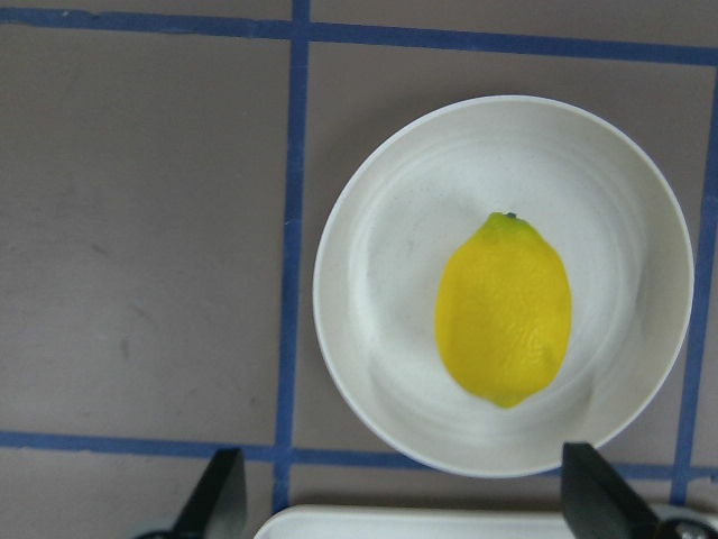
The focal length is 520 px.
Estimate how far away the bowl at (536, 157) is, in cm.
27.6
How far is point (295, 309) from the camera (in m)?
0.298
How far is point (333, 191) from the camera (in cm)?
29.1
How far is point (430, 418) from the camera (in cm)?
29.4
